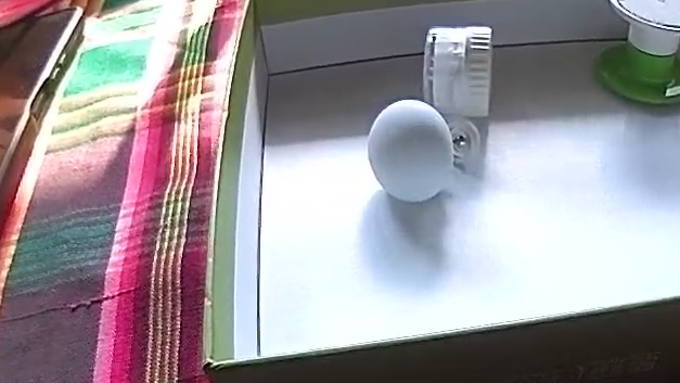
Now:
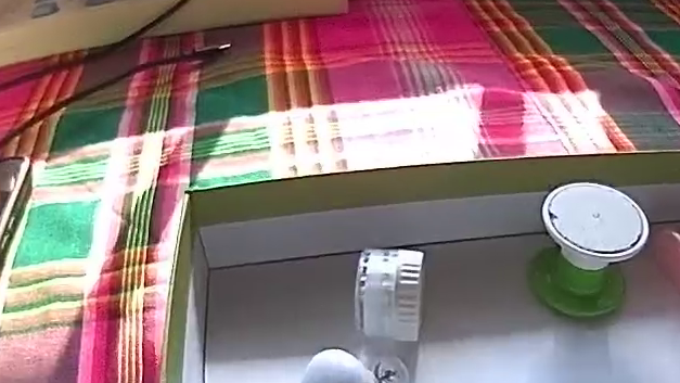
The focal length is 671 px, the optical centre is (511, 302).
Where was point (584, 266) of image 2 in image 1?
[652, 50]
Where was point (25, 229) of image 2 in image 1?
[77, 67]
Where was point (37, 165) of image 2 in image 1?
[88, 19]
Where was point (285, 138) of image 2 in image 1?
out of view
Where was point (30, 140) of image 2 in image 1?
[81, 4]
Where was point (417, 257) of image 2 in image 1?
[486, 30]
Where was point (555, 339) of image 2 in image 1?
[626, 121]
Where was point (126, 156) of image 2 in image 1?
[180, 3]
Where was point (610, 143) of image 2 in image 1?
out of view
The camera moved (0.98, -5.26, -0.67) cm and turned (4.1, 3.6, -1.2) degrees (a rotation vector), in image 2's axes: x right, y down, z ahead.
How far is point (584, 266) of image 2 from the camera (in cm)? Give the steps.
Same point in image 1: (652, 50)
Lens distortion: too large to triangulate
Depth ≈ 21.3 cm
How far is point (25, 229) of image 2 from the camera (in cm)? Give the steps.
Same point in image 1: (77, 67)
Lens distortion: too large to triangulate
Depth ≈ 21.7 cm
